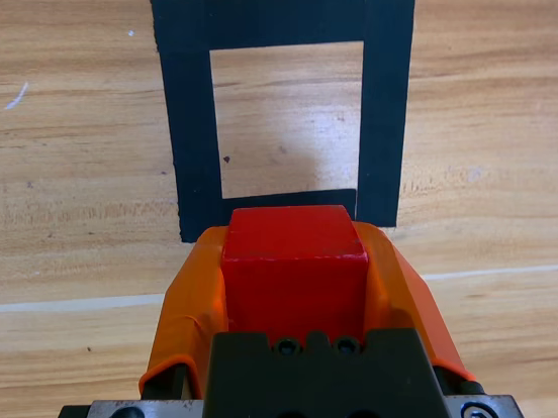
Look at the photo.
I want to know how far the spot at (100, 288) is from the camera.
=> About 18.9 cm from the camera.
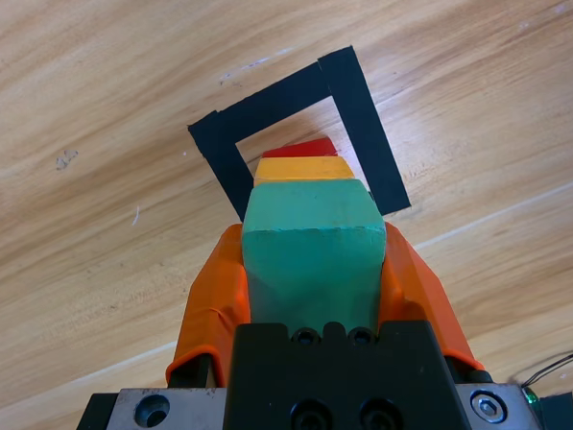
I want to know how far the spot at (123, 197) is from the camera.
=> About 23.6 cm from the camera.
